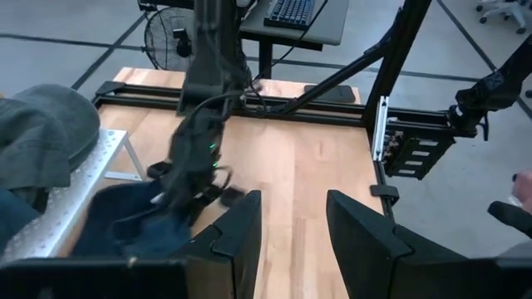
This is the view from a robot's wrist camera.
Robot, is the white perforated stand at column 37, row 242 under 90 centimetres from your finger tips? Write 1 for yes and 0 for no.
1
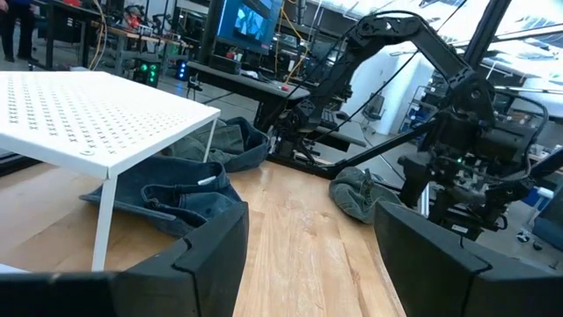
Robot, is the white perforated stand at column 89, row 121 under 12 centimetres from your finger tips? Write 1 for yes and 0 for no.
0
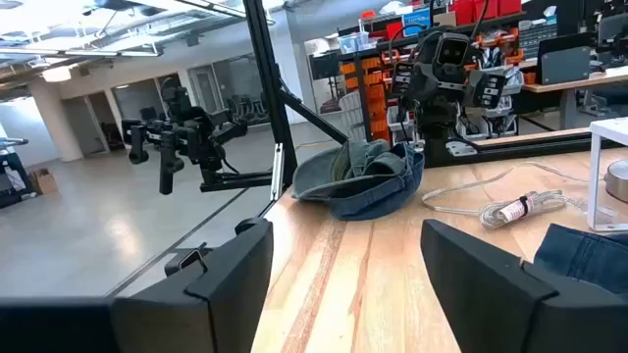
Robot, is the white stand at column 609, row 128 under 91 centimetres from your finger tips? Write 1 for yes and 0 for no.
1
